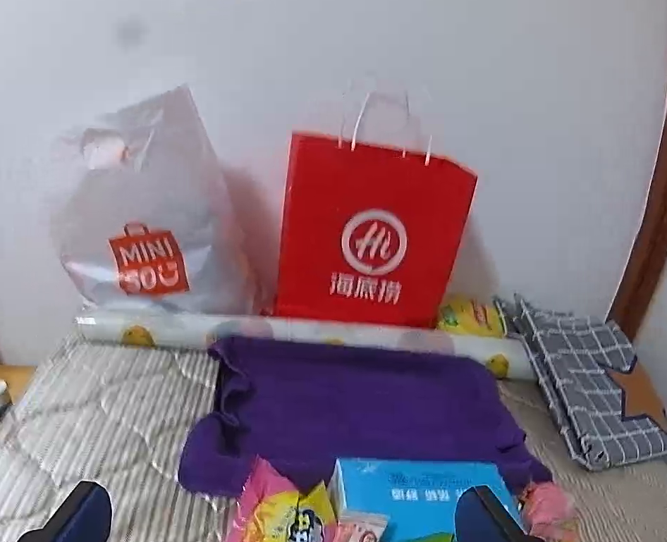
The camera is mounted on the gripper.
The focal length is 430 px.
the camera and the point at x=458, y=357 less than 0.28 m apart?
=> Nope
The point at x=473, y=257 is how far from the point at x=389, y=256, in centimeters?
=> Just about 21.8 cm.
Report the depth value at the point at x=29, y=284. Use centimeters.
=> Around 62.9 cm.
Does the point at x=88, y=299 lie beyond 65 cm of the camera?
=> Nope
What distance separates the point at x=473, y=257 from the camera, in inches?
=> Somewhere near 28.1 in.
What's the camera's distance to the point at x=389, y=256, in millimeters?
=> Around 569 mm.
